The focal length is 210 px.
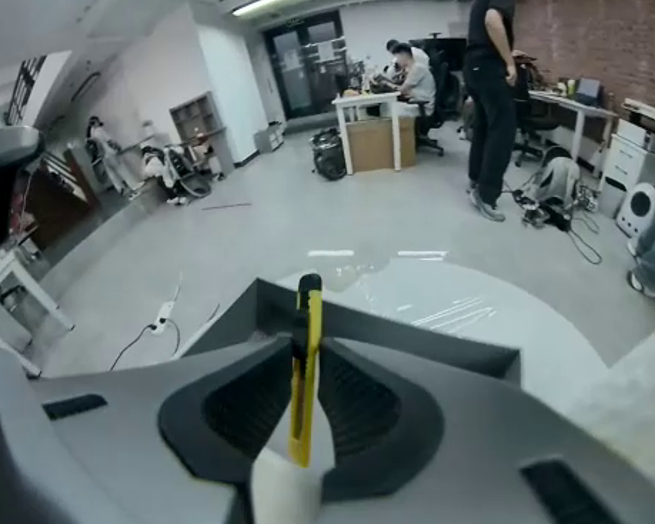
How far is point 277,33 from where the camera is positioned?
285.8 centimetres

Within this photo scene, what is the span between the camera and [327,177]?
2.08 meters

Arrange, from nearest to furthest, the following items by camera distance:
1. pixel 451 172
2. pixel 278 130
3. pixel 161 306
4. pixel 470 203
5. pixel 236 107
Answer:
pixel 161 306, pixel 470 203, pixel 451 172, pixel 236 107, pixel 278 130

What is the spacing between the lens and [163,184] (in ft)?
7.79

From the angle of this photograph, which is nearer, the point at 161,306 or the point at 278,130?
the point at 161,306

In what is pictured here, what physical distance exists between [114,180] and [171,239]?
2454mm

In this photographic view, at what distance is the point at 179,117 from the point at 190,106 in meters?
0.35

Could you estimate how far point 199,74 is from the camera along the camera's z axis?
210.3cm

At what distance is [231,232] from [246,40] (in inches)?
169.08

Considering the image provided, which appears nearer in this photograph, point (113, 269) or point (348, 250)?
point (348, 250)

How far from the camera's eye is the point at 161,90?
2.23 m

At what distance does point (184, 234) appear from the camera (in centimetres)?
177.6

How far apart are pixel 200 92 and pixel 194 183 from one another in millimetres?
1511

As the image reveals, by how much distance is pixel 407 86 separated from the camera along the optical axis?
170.7 cm

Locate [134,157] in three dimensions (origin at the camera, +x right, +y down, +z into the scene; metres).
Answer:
(-3.460, -1.791, 2.683)

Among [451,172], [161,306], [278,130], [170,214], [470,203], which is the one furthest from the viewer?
[278,130]

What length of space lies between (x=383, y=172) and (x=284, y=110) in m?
3.55

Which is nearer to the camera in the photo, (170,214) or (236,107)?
(170,214)

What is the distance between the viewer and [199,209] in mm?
2154

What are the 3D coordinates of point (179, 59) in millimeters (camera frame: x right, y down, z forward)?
(-2187, -2989, 1898)

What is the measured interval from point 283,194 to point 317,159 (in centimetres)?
51.4

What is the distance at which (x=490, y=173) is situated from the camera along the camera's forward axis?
1169 millimetres

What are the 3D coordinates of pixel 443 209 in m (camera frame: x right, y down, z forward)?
(0.849, -0.365, 1.450)
